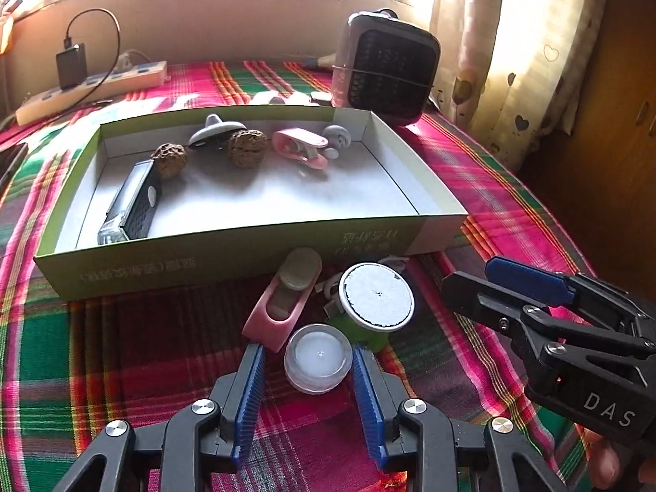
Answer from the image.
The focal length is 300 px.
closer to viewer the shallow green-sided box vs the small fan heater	the shallow green-sided box
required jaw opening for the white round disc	34 mm
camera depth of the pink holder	123 mm
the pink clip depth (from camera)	209 mm
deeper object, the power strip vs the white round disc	the power strip
